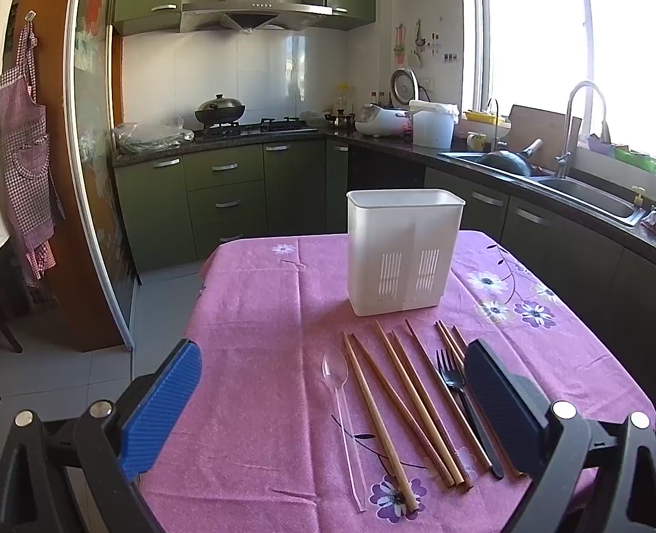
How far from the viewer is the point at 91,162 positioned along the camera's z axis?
104.4 cm

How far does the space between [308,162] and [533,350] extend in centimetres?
173.5

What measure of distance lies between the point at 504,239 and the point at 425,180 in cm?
41.8

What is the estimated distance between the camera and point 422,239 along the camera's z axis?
1.222 ft

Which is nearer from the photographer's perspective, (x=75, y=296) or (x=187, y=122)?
(x=75, y=296)

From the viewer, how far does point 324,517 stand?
0.630 ft

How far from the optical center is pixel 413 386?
31.2cm

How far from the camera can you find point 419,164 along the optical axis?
1182 mm

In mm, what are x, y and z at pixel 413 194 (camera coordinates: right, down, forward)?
(115, -96, 405)

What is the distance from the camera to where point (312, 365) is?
0.34 metres

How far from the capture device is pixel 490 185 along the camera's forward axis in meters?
0.90

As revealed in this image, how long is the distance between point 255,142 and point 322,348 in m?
1.57

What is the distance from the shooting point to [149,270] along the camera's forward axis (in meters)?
1.72

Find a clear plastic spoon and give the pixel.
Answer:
(343, 412)

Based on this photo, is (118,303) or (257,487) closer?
(257,487)

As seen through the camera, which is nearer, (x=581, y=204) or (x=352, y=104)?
(x=581, y=204)

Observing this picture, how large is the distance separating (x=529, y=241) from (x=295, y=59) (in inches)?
81.59

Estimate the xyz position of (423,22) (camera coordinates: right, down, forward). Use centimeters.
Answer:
(59.0, -150.4, 146.7)
